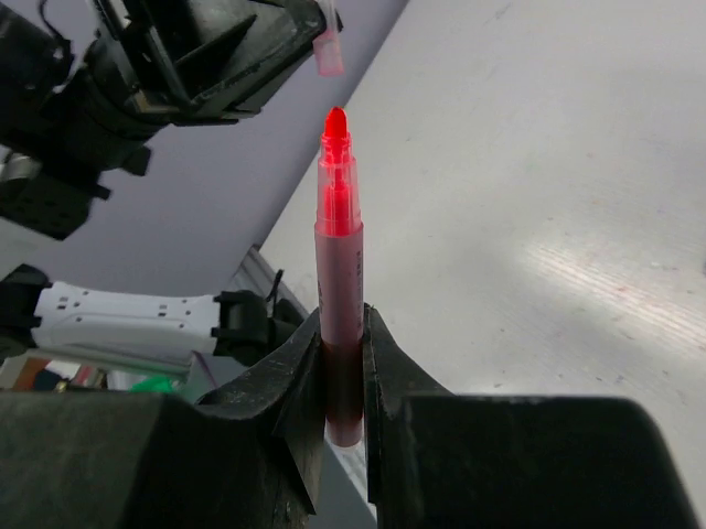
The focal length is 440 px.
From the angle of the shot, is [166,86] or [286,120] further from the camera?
[286,120]

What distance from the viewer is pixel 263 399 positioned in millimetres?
73

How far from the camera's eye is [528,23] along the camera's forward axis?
0.56 meters

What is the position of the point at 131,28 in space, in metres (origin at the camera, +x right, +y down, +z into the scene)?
(-0.118, -0.121, 0.220)

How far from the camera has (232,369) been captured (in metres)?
0.78

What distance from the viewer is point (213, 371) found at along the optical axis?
2.698ft

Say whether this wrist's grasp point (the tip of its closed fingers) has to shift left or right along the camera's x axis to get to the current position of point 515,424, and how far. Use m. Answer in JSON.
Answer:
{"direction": "right", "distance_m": 0.017}

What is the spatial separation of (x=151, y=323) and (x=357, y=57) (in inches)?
23.74

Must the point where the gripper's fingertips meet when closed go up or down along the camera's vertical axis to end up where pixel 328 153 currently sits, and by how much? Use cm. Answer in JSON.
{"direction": "up", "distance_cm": 4.0}

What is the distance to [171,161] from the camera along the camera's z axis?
0.73 meters

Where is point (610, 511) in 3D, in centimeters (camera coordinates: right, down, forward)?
(1.7, 1.7, 3.0)

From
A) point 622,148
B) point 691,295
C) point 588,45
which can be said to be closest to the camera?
point 691,295

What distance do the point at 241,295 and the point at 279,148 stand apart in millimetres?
352

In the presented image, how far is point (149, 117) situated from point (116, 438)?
0.899 feet

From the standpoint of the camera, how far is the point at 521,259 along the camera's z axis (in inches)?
18.10

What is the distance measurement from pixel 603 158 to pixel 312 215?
471 mm

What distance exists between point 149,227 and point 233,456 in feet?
2.60

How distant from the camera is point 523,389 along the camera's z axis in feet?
1.35

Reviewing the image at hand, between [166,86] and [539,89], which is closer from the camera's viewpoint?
[166,86]

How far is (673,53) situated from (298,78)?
56.6 cm

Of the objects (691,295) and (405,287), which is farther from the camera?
(405,287)

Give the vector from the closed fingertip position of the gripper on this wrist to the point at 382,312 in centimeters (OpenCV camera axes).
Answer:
(3.2, 4.7, 42.5)

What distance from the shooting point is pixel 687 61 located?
0.41 m

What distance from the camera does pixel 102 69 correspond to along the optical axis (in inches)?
9.69

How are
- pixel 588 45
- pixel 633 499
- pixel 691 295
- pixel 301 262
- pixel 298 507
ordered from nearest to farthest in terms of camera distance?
pixel 633 499
pixel 298 507
pixel 691 295
pixel 588 45
pixel 301 262

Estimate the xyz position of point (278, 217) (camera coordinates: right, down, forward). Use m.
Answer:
(-0.169, -0.091, 0.878)

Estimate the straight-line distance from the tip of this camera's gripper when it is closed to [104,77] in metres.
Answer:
0.21
